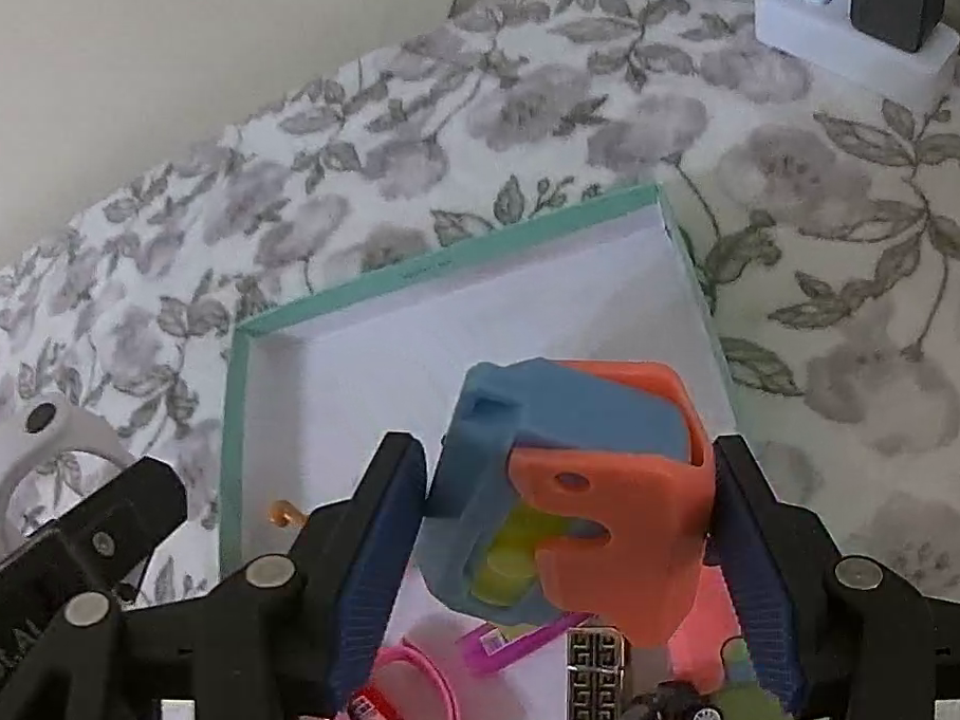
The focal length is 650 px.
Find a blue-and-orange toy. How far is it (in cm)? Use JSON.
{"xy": [571, 492], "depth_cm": 9.8}
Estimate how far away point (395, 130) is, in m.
0.407
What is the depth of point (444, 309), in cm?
31.7
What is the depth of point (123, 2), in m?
0.401
